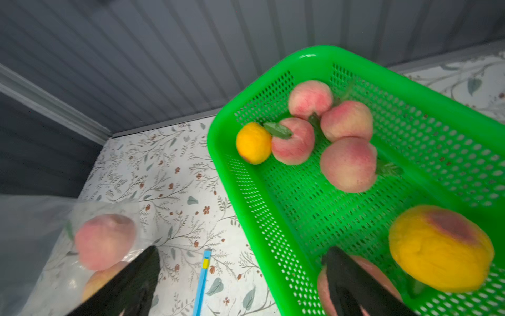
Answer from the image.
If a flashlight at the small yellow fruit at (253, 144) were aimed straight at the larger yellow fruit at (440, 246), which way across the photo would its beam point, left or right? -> right
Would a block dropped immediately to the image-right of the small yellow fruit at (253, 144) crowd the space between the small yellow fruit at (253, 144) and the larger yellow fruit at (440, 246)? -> yes
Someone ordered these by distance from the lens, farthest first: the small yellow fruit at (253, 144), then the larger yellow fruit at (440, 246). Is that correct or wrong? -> correct
